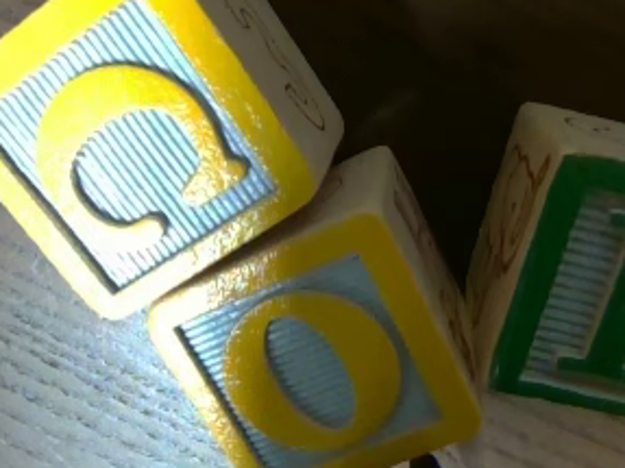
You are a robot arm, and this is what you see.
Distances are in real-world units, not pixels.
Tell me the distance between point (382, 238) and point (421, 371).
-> 16 millimeters
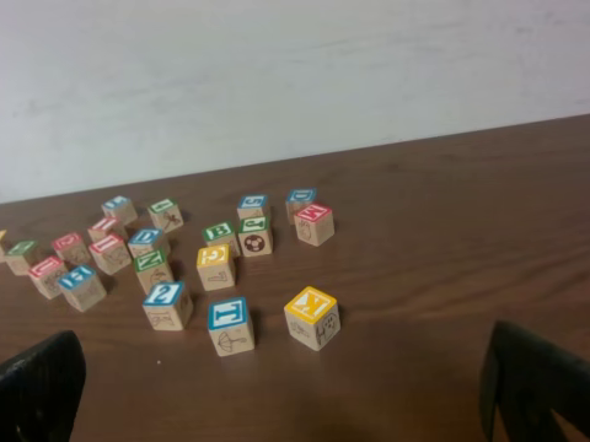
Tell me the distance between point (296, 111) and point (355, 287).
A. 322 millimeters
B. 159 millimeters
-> A.
